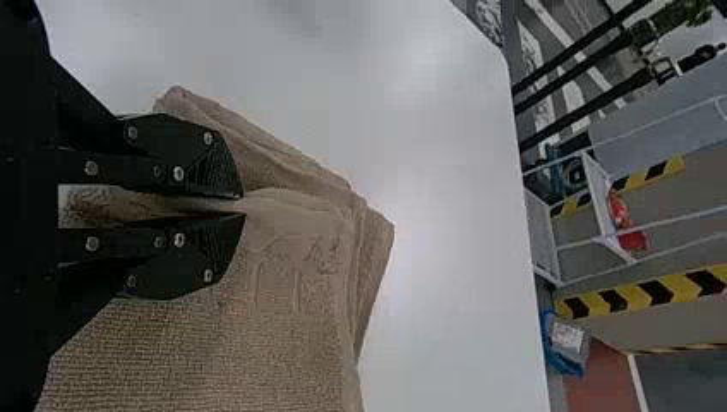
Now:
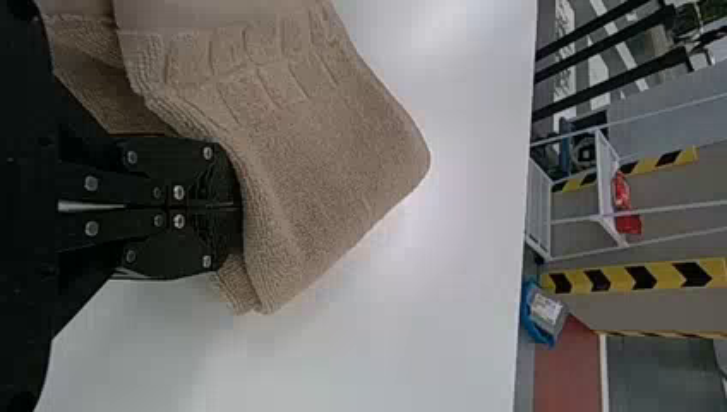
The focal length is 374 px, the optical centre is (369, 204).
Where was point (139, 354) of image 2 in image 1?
out of view
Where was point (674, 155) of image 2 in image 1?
[661, 166]
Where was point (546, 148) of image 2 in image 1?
[537, 175]
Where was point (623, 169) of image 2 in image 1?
[615, 186]
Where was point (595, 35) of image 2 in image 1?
[566, 65]
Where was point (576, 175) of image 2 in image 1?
[571, 198]
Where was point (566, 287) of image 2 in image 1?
[583, 311]
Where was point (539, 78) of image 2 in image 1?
[519, 110]
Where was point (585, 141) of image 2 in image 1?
[573, 164]
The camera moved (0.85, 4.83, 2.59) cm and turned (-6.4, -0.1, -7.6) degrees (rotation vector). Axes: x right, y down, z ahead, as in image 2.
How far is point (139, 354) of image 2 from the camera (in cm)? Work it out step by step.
Match in image 1: out of view, so can't triangulate
Depth: about 18.4 cm
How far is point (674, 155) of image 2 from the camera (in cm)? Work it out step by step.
Match in image 1: (661, 166)
Lens distortion: small
Without the rotation = (661, 166) rotated by (6.4, 0.1, 7.6) degrees = (671, 163)
Shift in y = 163 - 155 = 8 px, too small to triangulate
Depth: about 194.3 cm
